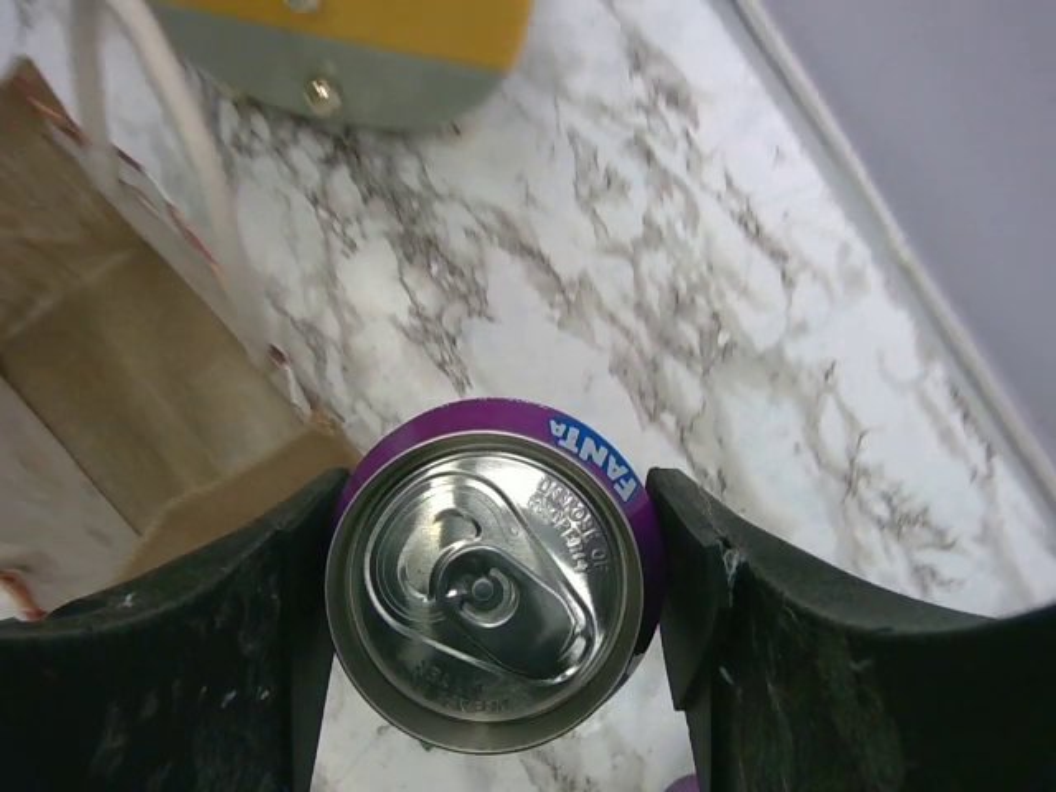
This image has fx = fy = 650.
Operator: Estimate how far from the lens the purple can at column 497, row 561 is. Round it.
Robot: The depth is 4 in.
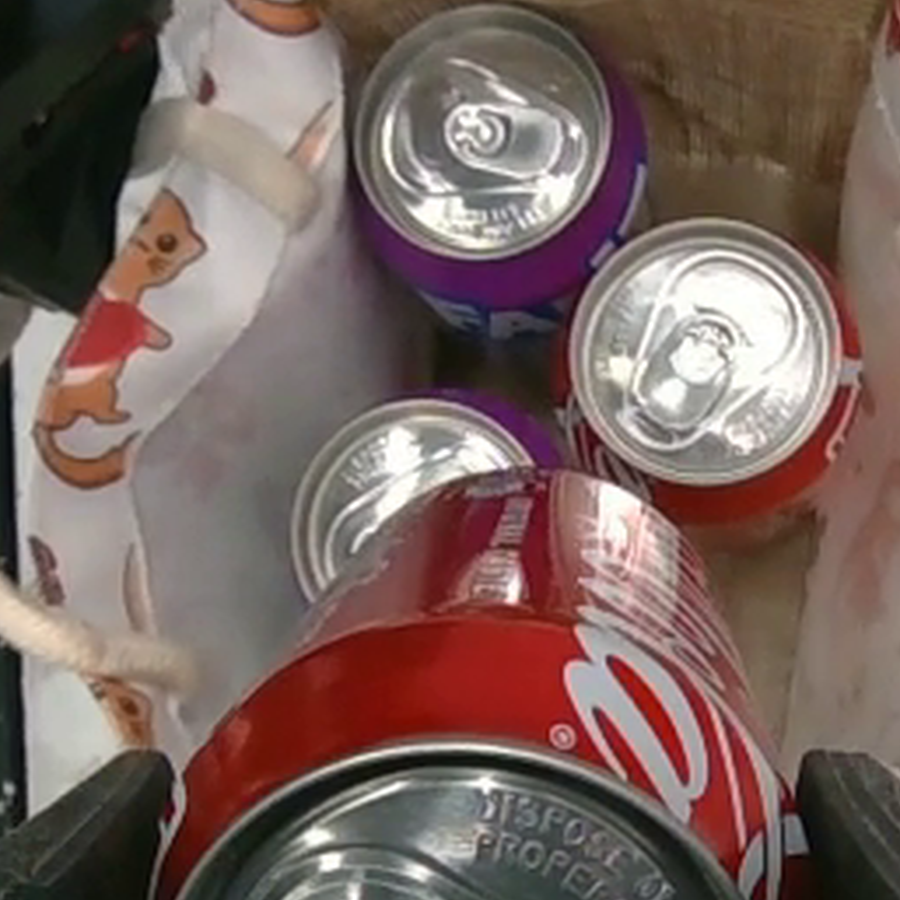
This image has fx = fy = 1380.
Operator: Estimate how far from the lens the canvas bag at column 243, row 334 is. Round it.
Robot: The depth is 11 in.
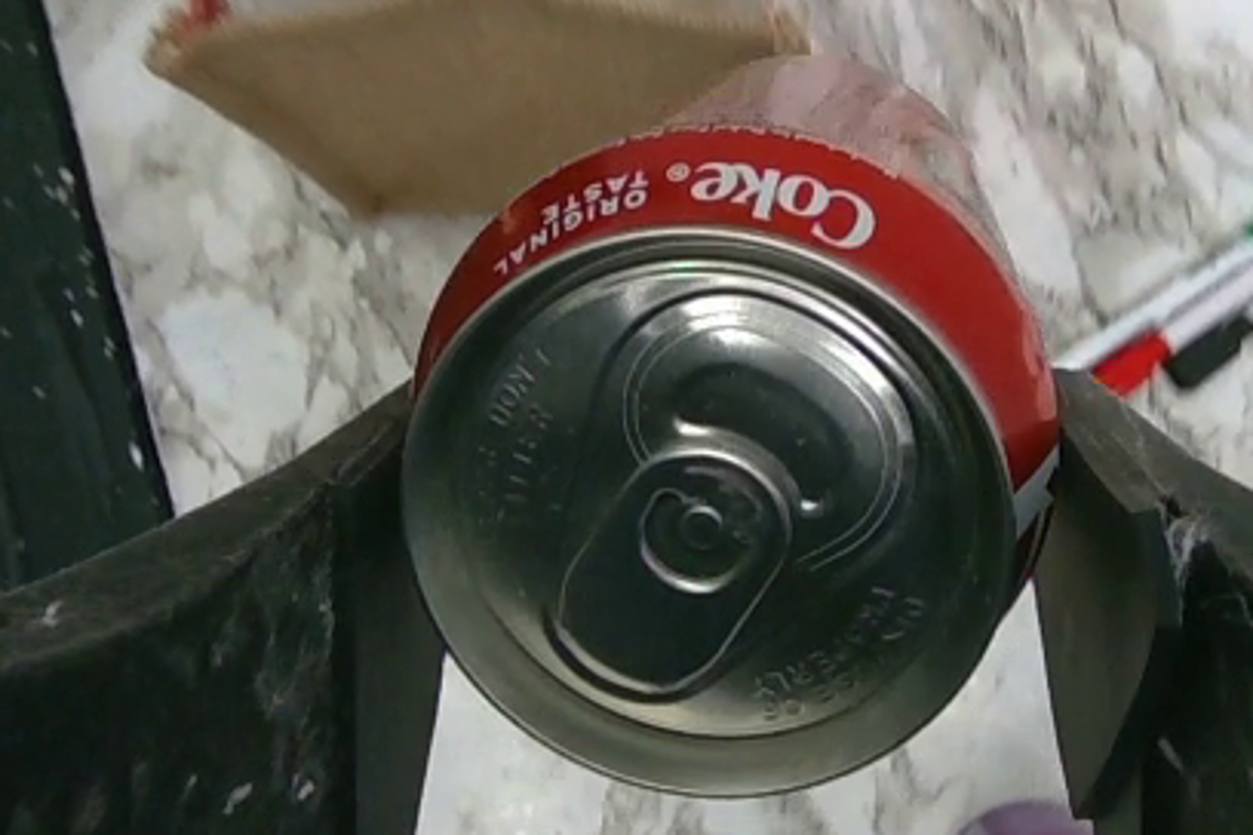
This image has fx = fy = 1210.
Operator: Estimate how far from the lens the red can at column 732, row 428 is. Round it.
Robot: The depth is 4 in.
